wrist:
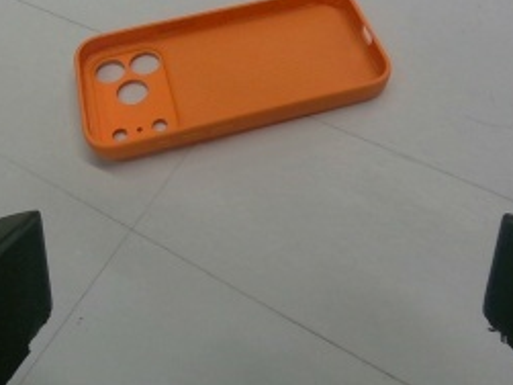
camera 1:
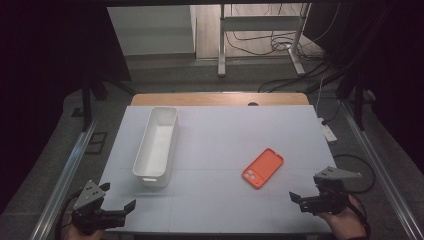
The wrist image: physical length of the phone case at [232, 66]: 0.16 m
